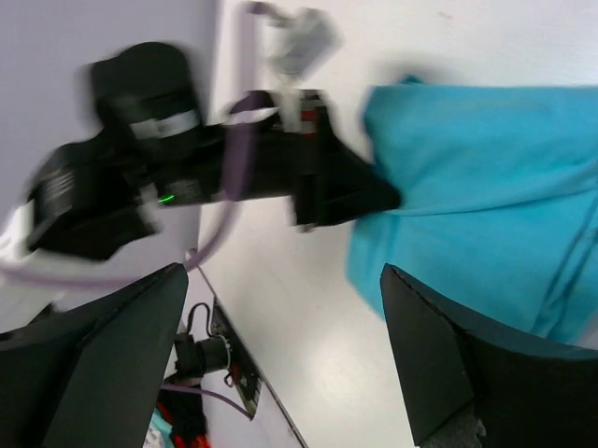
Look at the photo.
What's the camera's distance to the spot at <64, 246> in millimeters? About 261 millimetres.
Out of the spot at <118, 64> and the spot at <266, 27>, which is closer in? The spot at <118, 64>.
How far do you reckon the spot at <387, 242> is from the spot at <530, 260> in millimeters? About 121 millimetres.
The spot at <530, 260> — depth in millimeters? About 229 millimetres.
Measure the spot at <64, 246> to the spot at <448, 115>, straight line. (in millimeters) About 286 millimetres.
